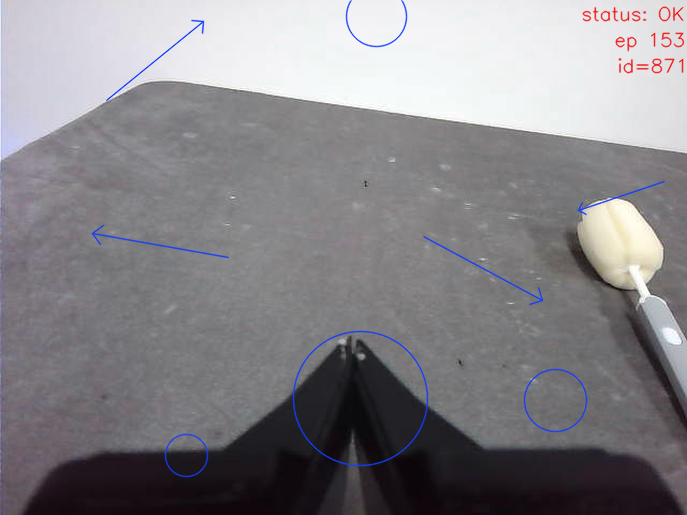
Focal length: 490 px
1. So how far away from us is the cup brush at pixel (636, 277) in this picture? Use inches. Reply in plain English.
Depth: 14.9 in.
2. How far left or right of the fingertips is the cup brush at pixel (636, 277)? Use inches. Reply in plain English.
8.6 in to the right or so.
